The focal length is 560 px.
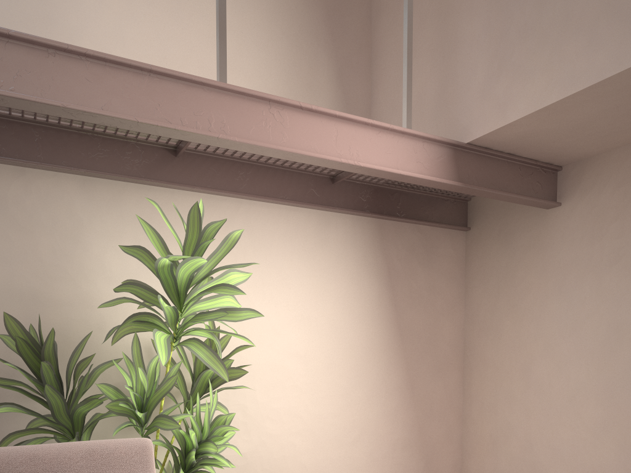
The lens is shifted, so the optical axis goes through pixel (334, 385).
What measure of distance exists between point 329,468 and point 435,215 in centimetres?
170

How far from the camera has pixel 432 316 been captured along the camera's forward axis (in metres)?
3.55

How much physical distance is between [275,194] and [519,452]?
2.03m

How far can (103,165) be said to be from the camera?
254 cm

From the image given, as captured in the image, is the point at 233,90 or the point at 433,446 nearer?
the point at 233,90

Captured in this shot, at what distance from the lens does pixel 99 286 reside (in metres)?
2.58

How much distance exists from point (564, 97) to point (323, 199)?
1331 mm

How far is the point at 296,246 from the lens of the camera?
3.06 metres

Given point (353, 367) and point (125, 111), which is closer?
point (125, 111)

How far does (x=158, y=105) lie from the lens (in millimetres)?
1989

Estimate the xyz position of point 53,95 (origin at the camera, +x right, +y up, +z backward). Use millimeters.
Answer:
(-917, 948, -1825)

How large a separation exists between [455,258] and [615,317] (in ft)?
3.80

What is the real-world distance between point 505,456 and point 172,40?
2.90 meters

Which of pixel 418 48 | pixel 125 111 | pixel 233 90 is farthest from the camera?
pixel 418 48

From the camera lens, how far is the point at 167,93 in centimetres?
200

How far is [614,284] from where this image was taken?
2.76 meters

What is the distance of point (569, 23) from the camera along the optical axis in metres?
2.16

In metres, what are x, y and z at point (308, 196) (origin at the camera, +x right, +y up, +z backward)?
(-0.14, 1.04, -3.06)

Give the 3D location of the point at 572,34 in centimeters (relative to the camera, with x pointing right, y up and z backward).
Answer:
(92, 135, -215)

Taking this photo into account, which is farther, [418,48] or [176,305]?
[418,48]

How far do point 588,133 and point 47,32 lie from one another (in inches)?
97.7

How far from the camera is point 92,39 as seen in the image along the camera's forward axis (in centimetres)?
259

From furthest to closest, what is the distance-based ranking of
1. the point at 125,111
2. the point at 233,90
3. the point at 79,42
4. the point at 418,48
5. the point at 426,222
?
the point at 426,222 > the point at 418,48 > the point at 79,42 > the point at 233,90 > the point at 125,111
